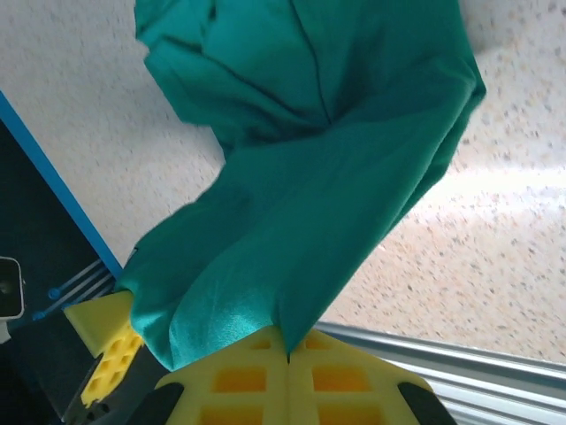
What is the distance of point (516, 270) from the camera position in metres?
0.237

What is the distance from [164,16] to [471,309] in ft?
1.074

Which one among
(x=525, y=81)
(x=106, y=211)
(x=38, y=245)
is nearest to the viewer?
(x=525, y=81)

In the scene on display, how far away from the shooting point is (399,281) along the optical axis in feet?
0.975

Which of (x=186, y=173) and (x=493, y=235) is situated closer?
(x=493, y=235)

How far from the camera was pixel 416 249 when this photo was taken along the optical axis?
0.270m

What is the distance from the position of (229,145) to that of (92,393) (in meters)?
0.200

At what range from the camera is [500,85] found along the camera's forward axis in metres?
0.184

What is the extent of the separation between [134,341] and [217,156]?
176mm

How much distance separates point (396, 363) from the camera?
0.358 m

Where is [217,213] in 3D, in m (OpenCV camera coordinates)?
(-0.046, -0.002, 0.242)

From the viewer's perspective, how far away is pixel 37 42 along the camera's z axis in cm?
37.1

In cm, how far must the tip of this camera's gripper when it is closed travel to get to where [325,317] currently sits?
30.0

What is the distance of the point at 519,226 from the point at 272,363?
21.5 cm

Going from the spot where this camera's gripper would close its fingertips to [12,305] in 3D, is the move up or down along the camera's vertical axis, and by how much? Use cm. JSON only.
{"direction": "down", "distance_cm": 2.6}

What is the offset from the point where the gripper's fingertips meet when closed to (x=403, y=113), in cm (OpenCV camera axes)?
(6.3, -9.0, 9.3)

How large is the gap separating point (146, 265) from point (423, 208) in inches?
7.59

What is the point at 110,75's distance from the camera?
1.116ft

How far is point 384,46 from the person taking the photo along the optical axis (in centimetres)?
19.1

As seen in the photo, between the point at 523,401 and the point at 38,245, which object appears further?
the point at 38,245

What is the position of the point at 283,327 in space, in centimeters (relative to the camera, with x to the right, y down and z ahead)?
(0.0, 2.8, 8.8)

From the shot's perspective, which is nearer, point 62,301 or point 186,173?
point 186,173

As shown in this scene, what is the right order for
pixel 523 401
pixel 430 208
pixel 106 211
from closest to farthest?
pixel 430 208
pixel 523 401
pixel 106 211

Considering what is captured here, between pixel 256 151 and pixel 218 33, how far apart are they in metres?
0.085

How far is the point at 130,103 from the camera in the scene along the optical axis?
1.145ft

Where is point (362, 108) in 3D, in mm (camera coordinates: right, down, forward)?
(47, -65, 209)

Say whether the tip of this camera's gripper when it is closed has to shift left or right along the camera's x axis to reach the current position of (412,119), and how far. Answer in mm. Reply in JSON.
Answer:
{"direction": "right", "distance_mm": 65}
